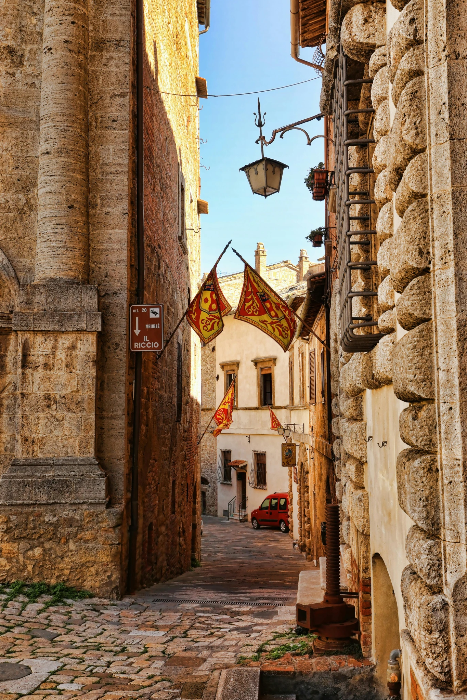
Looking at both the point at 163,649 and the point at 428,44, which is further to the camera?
the point at 163,649

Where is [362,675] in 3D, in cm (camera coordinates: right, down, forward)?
(83, 208, 434)

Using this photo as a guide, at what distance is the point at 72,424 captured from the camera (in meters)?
8.00

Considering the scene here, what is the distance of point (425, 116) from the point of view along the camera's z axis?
249 cm

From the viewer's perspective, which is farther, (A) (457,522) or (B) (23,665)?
(B) (23,665)

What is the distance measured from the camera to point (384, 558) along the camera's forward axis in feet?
12.8

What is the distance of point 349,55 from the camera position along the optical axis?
406 centimetres

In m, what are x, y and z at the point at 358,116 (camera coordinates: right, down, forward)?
(0.91, -1.70, 4.89)

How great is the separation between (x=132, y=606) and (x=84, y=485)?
4.77ft

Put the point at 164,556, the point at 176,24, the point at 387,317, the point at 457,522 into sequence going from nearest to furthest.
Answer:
1. the point at 457,522
2. the point at 387,317
3. the point at 164,556
4. the point at 176,24

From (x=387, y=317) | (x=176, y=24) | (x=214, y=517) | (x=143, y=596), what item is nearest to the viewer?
(x=387, y=317)

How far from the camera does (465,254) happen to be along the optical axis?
7.54 ft

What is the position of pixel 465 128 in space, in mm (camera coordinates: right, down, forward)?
(810, -774, 2338)

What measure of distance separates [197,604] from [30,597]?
184 centimetres

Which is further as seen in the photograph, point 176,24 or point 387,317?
point 176,24

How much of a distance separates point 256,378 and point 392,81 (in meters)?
28.2

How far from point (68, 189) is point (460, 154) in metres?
6.72

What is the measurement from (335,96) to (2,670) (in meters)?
4.88

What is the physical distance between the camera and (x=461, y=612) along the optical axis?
7.21 ft

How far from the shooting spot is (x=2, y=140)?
8727 millimetres

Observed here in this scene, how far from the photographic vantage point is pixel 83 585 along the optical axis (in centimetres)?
779

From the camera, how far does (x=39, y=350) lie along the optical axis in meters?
8.06

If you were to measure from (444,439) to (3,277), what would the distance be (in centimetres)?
724
